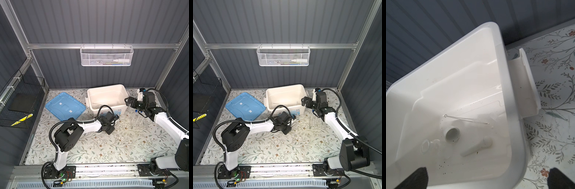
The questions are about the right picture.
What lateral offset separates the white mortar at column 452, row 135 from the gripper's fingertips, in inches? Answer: left 3.8 inches
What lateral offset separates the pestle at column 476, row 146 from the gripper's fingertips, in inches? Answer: left 1.1 inches
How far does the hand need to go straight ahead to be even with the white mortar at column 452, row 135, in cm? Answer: 22.1 centimeters
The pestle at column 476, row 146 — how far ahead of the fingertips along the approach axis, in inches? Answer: 7.4 inches
